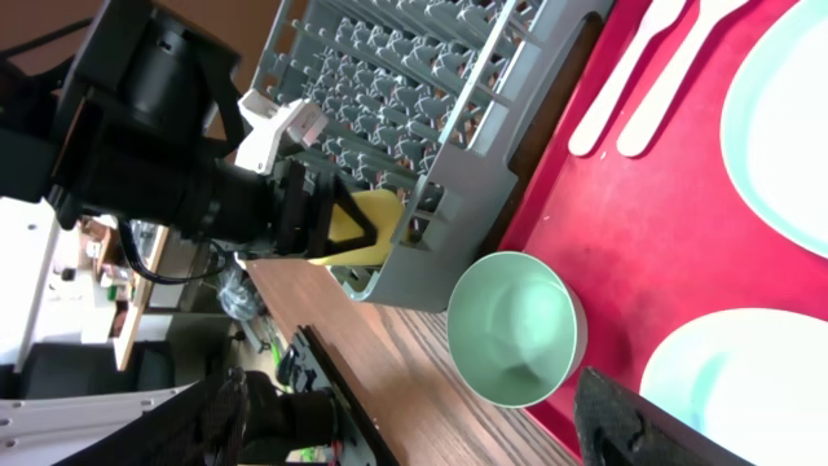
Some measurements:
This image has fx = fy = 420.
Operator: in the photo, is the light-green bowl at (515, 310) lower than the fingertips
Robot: nope
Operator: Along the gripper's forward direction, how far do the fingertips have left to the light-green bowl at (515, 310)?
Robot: 23.6 centimetres
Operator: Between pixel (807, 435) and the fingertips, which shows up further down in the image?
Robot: pixel (807, 435)
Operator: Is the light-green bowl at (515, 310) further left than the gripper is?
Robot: nope
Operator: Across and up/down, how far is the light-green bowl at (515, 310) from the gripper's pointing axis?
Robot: right by 9.1 centimetres, down by 14.5 centimetres
